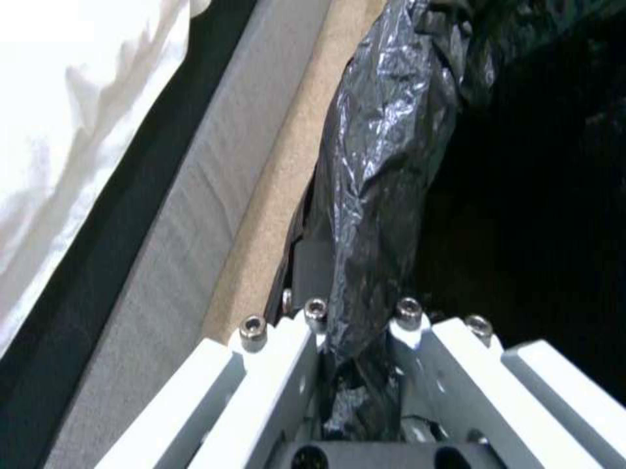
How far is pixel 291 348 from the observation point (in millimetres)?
85

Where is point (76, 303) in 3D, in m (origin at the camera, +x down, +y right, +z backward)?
(0.054, -0.243, -0.325)

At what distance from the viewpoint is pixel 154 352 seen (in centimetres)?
42.9

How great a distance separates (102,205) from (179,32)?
0.179 metres

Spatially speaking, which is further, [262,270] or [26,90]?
[262,270]

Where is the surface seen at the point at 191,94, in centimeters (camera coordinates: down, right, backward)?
(-15.7, -18.3, -47.9)

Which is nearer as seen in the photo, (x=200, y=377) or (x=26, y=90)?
(x=200, y=377)

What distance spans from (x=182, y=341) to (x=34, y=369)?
20.6 centimetres

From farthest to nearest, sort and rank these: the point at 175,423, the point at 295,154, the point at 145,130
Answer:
1. the point at 295,154
2. the point at 145,130
3. the point at 175,423

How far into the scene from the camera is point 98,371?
13.75 inches

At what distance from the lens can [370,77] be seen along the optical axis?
10.9 centimetres

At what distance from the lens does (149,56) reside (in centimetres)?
34.5

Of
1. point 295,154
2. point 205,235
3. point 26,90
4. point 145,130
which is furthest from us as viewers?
point 295,154

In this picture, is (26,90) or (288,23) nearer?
(26,90)

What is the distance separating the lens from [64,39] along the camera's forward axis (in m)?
0.252

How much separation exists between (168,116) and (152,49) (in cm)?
9.8

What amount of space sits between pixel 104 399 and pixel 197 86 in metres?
0.343

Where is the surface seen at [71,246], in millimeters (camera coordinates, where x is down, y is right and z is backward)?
(10, -242, -317)

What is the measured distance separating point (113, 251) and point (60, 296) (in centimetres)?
6.5

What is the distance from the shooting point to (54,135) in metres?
0.253

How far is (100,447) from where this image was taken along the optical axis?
0.350 m

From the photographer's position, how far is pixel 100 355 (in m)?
0.350

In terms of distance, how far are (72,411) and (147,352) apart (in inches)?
4.03
